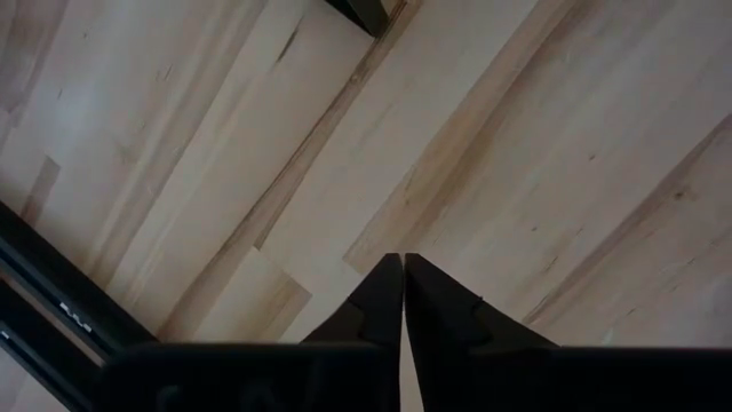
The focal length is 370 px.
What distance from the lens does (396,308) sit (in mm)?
71

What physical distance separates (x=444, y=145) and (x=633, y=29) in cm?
9.2

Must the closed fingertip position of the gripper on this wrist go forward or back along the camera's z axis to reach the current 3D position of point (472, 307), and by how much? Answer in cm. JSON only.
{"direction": "back", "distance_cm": 3.8}

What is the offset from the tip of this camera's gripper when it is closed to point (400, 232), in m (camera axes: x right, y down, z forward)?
(0.007, -0.007, 0.086)

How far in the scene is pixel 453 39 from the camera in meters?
0.174

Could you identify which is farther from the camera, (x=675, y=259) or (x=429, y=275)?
(x=675, y=259)

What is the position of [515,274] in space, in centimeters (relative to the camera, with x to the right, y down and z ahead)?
(7.4, 3.2, 18.5)

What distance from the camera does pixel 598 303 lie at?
17.9 cm

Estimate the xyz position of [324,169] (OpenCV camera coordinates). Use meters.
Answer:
(-0.024, -0.021, 0.200)

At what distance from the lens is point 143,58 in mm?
214

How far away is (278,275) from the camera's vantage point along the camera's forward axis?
21.7 centimetres

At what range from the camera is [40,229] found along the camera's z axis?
0.255m

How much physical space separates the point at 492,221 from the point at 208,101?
16.8cm

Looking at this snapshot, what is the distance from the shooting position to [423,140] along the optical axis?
18.5 centimetres

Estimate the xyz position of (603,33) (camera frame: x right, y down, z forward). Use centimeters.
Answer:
(10.2, -7.6, 15.9)

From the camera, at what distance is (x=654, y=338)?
0.175 m

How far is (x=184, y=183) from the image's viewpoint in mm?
221

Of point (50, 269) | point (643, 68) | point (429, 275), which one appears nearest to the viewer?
point (429, 275)

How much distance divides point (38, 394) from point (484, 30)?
0.385 meters

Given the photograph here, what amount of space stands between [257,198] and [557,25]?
17.2cm

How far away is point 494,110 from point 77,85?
0.249 metres

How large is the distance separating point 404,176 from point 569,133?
0.079 meters

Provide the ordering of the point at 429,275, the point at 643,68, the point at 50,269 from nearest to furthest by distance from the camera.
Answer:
the point at 429,275 < the point at 643,68 < the point at 50,269

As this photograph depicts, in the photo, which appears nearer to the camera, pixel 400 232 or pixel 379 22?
pixel 379 22

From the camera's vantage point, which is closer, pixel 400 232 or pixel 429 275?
pixel 429 275

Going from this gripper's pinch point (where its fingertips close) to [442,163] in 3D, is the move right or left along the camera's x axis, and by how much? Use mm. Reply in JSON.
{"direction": "right", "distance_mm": 26}

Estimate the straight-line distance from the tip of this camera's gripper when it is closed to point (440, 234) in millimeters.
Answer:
86
